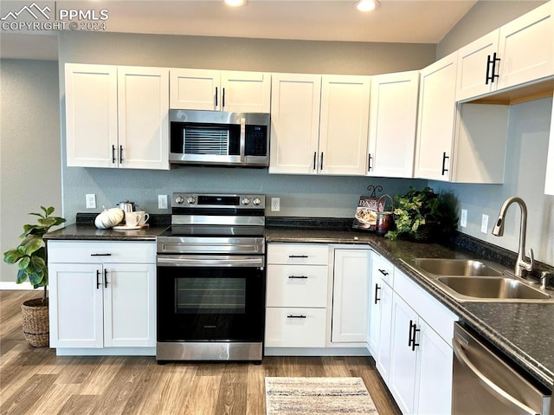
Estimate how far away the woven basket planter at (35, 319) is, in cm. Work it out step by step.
Edges: (34, 298), (37, 347)
Real span ≈ 37.8 cm
Span in pixels = √((37 - 34)² + (347 - 298)²) = 49 px
Focal length ≈ 390 px
Depth = focal length · real span / span in pixels = 390 · 37.8 / 49 = 300.9 cm
